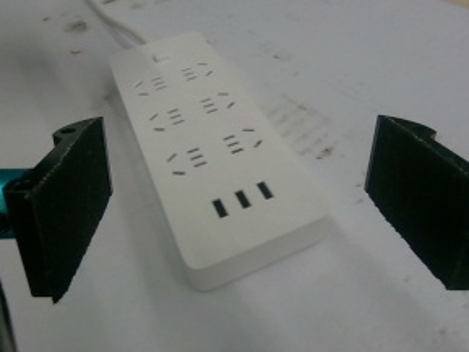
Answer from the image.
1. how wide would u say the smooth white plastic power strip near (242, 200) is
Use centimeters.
8.3 cm
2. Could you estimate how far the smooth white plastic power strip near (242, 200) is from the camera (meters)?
0.198 m
